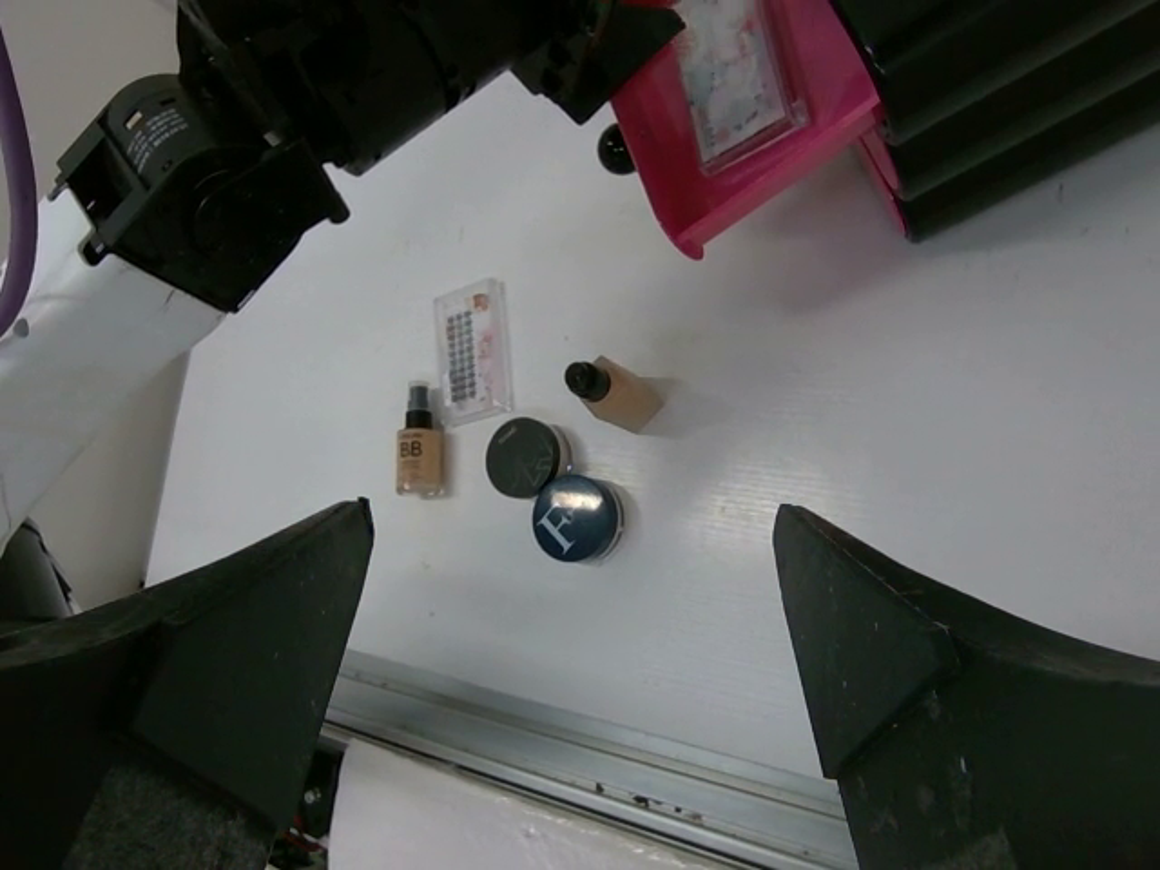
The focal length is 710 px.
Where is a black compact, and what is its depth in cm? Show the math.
Pixel: (530, 452)
Edges: (492, 481), (559, 431)
Span in the image = √((559 - 492)² + (481 - 431)²) = 84 px
Real span ≈ 6.5 cm
Depth = focal length × real span / span in the image = 710 × 6.5 / 84 = 54.9 cm
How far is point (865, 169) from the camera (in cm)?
48.2
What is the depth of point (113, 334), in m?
0.272
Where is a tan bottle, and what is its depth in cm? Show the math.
Pixel: (613, 394)
Edges: (591, 412), (631, 372)
Span in the image = √((631 - 591)² + (412 - 372)²) = 57 px
Real span ≈ 3.9 cm
Depth = focal length × real span / span in the image = 710 × 3.9 / 57 = 48.6 cm
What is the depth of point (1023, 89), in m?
0.332
